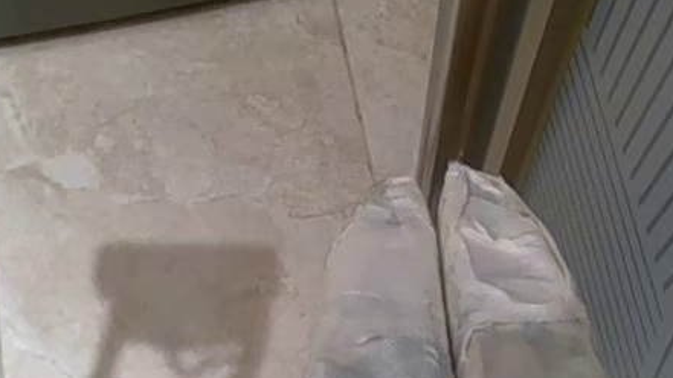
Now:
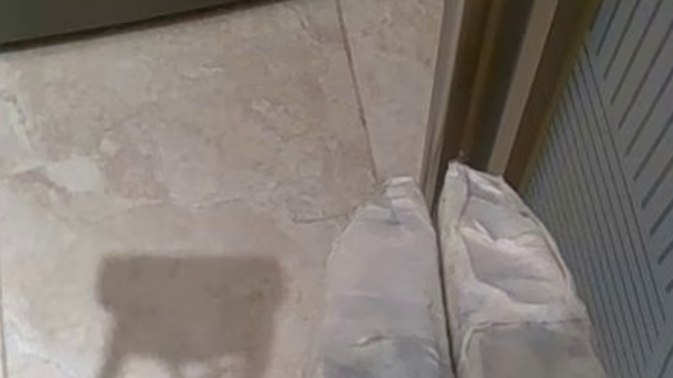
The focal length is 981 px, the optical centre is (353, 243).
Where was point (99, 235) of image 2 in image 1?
[95, 231]
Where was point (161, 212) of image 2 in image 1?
[156, 208]
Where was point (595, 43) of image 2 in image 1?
[592, 39]
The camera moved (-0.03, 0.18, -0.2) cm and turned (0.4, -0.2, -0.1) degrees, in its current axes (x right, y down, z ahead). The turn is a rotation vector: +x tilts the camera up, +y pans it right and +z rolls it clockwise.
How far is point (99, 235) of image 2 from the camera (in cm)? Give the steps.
In image 1: (95, 231)
Lens distortion: small
Without the rotation = (95, 231) rotated by (-0.4, 0.2, 0.1) degrees = (99, 237)
Shift in y = 237 - 235 = 2 px, too small to triangulate
Depth by eye ≈ 88.4 cm
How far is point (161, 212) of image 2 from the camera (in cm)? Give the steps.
In image 1: (156, 208)
Lens distortion: small
Without the rotation = (156, 208) rotated by (-0.4, 0.2, 0.1) degrees = (160, 215)
Shift in y = 215 - 212 = 3 px, too small to triangulate
Depth by eye ≈ 89.1 cm
